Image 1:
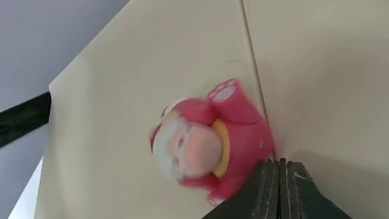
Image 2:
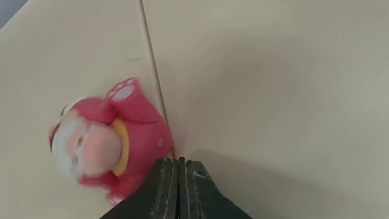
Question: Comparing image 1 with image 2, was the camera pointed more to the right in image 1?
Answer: no

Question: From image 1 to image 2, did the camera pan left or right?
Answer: right

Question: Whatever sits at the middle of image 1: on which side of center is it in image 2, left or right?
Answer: left

